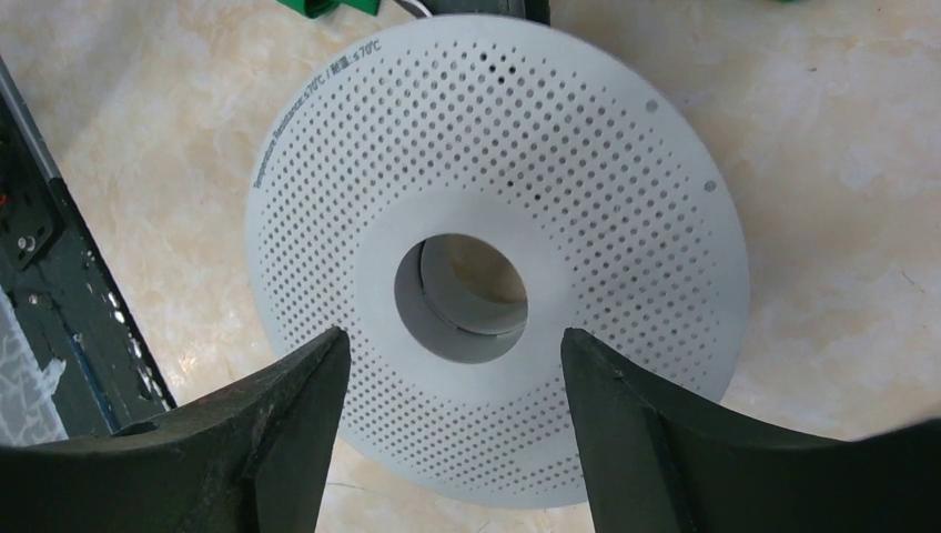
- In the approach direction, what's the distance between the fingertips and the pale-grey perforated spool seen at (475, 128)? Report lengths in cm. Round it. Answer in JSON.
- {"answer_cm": 6}
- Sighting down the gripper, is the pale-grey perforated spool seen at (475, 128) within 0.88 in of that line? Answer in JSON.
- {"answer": false}
